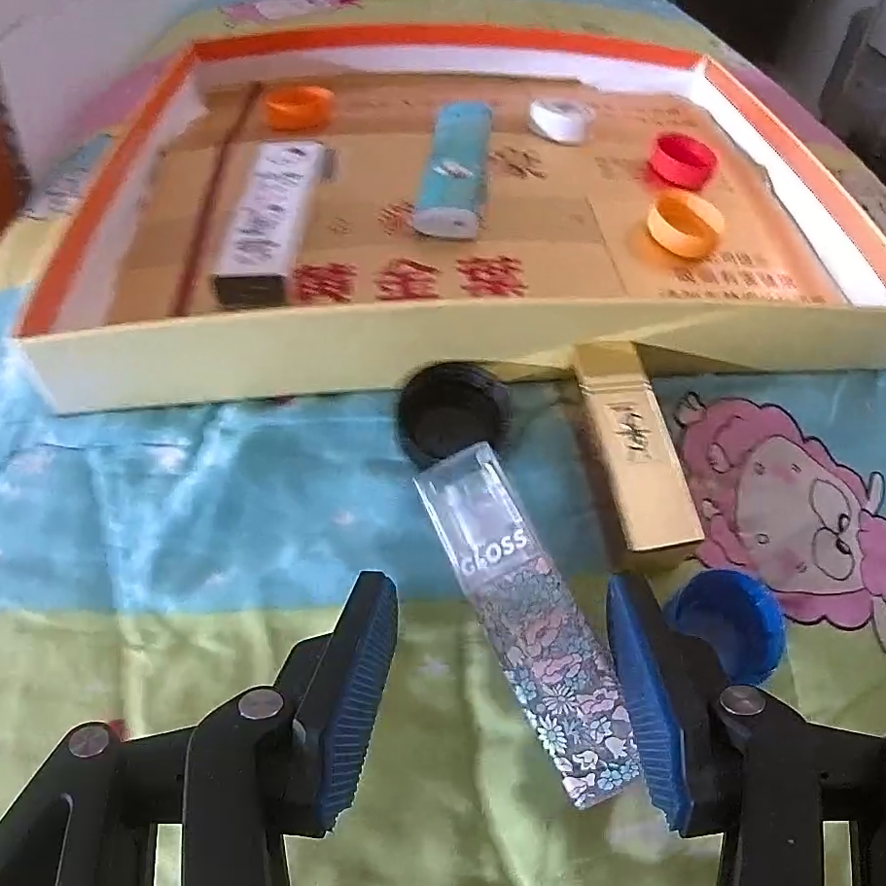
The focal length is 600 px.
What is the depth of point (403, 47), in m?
0.274
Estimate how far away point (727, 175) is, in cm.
25.9
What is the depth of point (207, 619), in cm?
12.2
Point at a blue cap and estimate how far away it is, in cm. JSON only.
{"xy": [729, 622], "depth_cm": 13.5}
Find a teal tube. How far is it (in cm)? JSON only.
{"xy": [457, 170], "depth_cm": 20.5}
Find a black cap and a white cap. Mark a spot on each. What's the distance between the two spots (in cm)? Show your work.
Black cap: at (454, 418), depth ≈ 15.9 cm
White cap: at (559, 119), depth ≈ 24.0 cm
Gap across the image ≈ 14.0 cm
Depth gap = 24.0 - 15.9 = 8.1 cm
Distance = √(gap across the image² + depth gap²) = √(14.0² + 8.1²) = 16.2 cm
